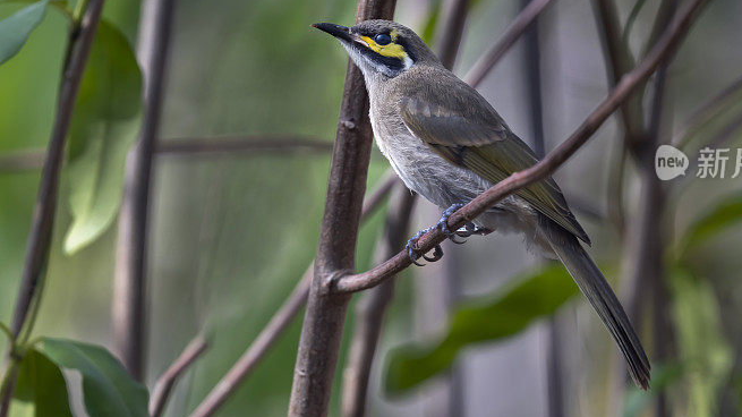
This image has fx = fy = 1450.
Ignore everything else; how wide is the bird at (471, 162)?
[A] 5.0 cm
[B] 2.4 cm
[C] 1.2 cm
A
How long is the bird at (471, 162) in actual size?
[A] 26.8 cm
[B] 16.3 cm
B
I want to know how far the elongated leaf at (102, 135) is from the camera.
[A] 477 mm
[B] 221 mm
A
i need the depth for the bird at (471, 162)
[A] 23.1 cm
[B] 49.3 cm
B
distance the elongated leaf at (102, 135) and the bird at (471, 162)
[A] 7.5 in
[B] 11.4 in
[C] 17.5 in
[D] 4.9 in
D
